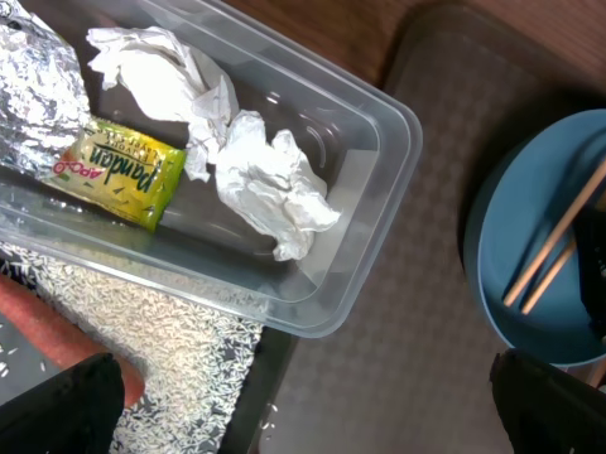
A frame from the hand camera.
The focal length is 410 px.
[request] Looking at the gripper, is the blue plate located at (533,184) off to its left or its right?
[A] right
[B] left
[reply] [A] right
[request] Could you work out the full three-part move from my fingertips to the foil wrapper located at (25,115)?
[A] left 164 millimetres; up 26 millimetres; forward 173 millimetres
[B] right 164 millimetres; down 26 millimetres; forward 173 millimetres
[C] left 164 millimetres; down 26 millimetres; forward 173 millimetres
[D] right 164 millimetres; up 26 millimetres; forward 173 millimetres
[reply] [A] left 164 millimetres; up 26 millimetres; forward 173 millimetres
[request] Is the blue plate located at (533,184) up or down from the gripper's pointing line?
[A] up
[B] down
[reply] [B] down
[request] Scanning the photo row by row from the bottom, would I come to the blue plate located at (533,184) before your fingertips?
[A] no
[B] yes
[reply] [A] no
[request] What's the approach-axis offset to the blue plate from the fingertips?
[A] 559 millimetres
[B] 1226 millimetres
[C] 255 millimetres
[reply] [C] 255 millimetres
